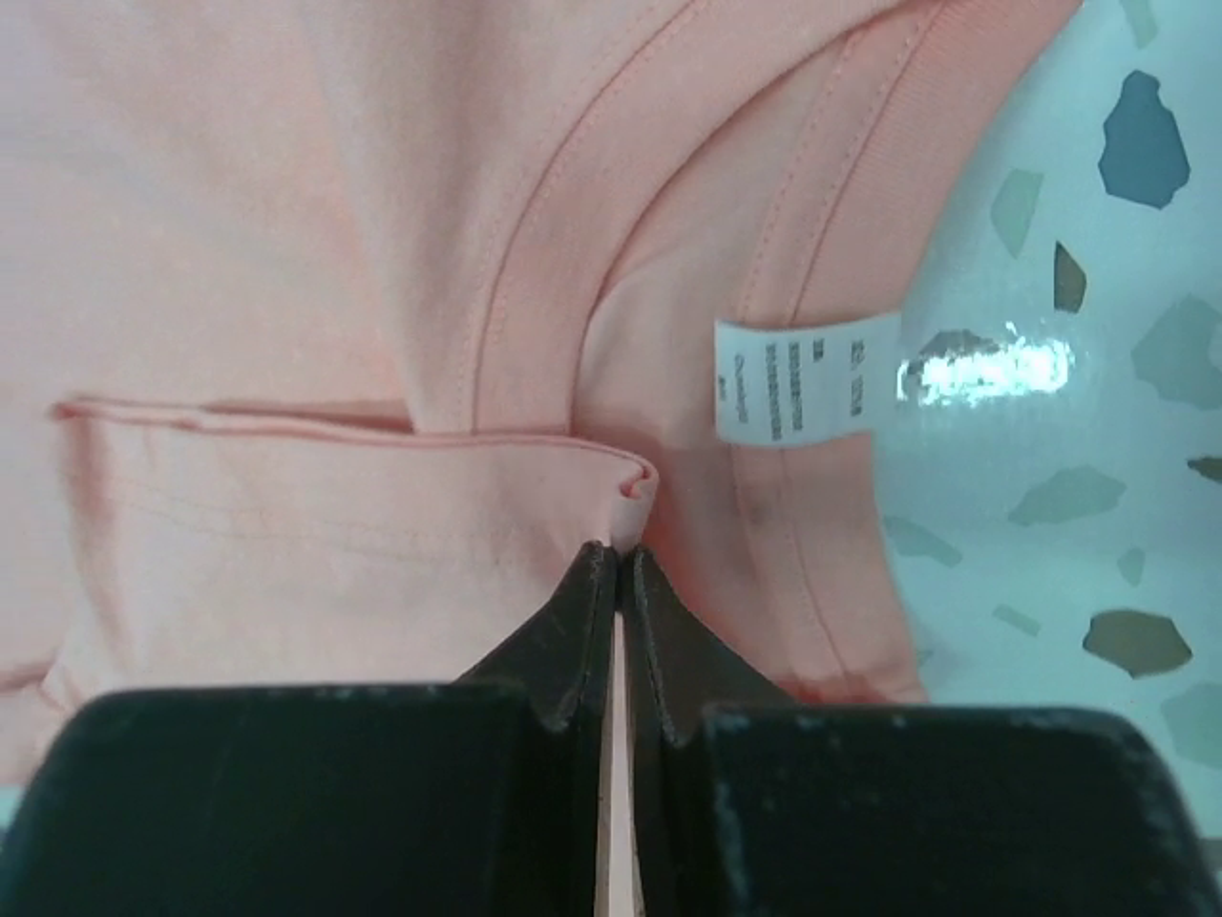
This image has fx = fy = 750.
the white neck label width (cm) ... 3
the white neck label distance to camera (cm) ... 14
